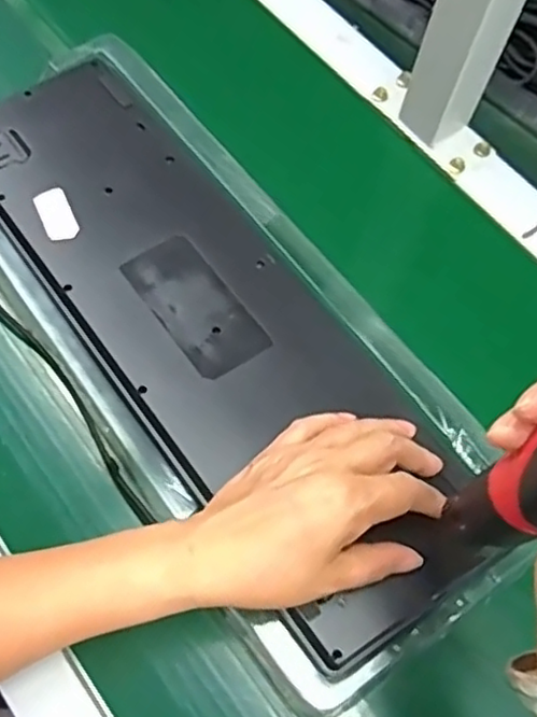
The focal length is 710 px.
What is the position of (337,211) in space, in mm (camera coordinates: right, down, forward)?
(68, -150, 786)

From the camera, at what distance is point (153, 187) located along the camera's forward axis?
0.489 meters

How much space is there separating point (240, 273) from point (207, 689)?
25.2cm

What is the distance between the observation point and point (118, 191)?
48.4 cm

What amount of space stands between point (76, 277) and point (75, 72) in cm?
18.1

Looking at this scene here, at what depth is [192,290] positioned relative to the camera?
1.483 ft

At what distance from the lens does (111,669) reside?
0.371 m

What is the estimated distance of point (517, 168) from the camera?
57.1cm

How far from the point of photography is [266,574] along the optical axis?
327 mm

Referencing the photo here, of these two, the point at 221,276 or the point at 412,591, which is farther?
the point at 221,276

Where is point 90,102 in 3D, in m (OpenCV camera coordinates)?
(-0.129, -0.181, 0.521)

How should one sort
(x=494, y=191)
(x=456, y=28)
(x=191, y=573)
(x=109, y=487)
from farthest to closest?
(x=494, y=191) > (x=456, y=28) > (x=109, y=487) > (x=191, y=573)

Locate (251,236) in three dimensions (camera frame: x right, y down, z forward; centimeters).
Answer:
(-1.3, -7.8, 47.6)

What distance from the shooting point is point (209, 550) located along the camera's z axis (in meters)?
0.325

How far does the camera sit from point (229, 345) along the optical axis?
0.436 metres

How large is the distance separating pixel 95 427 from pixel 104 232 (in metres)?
0.129

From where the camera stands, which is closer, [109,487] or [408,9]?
[109,487]

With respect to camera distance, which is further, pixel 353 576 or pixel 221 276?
pixel 221 276

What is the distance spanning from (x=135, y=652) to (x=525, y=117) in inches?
18.56

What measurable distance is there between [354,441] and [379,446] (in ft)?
0.041

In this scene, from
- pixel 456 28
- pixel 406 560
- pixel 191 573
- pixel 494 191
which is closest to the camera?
pixel 191 573

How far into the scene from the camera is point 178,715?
0.368 meters

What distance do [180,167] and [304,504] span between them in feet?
0.896
